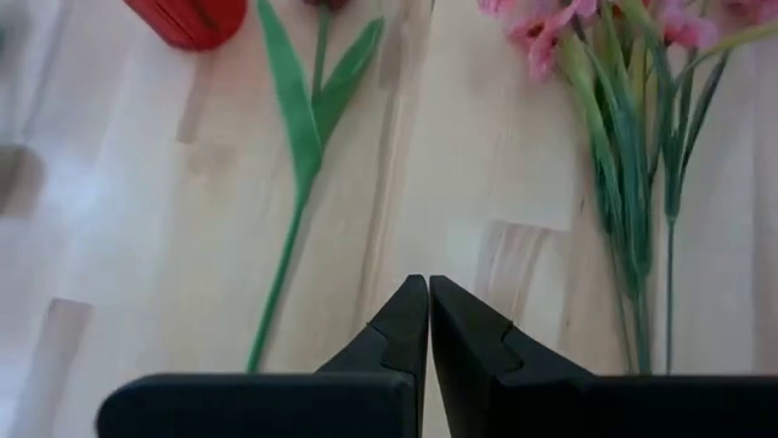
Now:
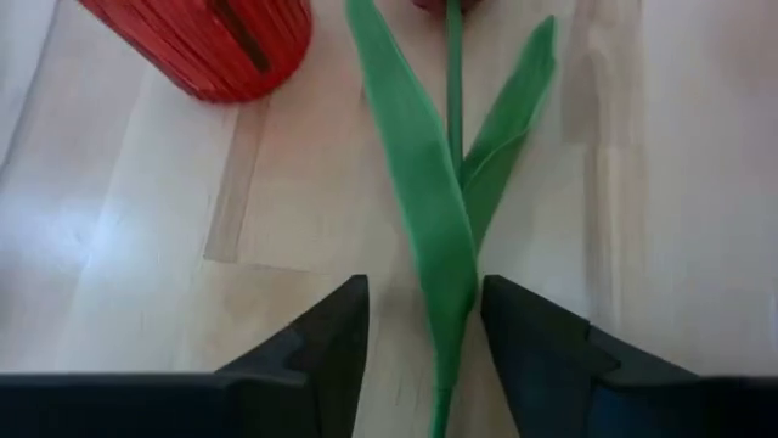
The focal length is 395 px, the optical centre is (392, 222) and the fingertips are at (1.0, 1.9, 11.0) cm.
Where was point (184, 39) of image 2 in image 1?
[163, 7]
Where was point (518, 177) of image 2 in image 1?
[351, 106]
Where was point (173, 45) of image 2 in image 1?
[156, 10]
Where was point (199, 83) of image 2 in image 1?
[174, 36]
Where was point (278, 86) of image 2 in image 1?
[224, 42]
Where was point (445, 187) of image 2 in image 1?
[304, 106]
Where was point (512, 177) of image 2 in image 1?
[347, 107]
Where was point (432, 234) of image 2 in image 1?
[297, 129]
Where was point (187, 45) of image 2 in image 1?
[165, 11]
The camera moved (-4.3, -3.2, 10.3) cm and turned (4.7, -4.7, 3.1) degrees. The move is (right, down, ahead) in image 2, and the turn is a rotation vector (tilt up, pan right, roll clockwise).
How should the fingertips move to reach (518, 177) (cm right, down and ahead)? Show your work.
In image 1: (351, 106)
Lens distortion: small
Without the rotation = (351, 106) rotated by (-4.7, 4.7, -3.1) degrees = (379, 142)
Disparity in x = 379 - 518 = -139 px
Pixels from centre = 379 - 392 = -13 px
Depth = (focal length * move right - pixels from centre * move ahead) / disparity = (395 * (-4.3) - (-13) * 10.3) / (-139) = (-1698.5 - (-133.9)) / (-139) = -1564.6 / (-139) = 11.3 cm
Right of the camera = (x - centre x) * depth / focal length = (518 - 392) * 11.3 / 395 = 3.6 cm
Down from the camera = (y - centre y) * depth / focal length = (177 - 222) * 11.3 / 395 = -1.3 cm
Offset = (right, down, depth) - fingertips = (3.6, -1.3, 11.3) - (1.0, 1.9, 11.0) = (2.6, -3.2, 0.3) cm
Between the fingers? no
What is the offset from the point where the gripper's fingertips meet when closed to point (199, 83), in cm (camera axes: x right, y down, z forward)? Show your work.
In image 1: (174, 36)
Lens distortion: small, but the parallax is too slight for a reliable depth
Depth by eye ~ 12.7 cm
Right of the camera = (x - centre x) * depth / focal length = (199 - 392) * 12.7 / 395 = -6.2 cm
Down from the camera = (y - centre y) * depth / focal length = (83 - 222) * 12.7 / 395 = -4.5 cm
Offset = (right, down, depth) - fingertips = (-6.2, -4.5, 12.7) - (1.0, 1.9, 11.0) = (-7.2, -6.4, 1.7) cm
Between the fingers? no
